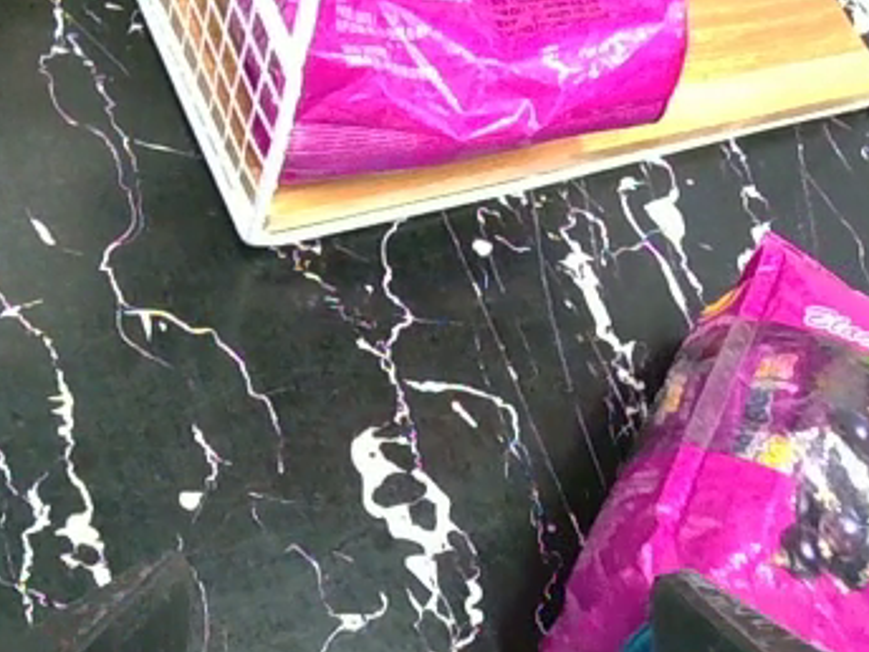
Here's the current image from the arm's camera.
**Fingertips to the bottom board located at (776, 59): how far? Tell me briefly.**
349 mm.

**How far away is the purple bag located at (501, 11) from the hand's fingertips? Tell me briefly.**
Around 210 mm, I'd say.

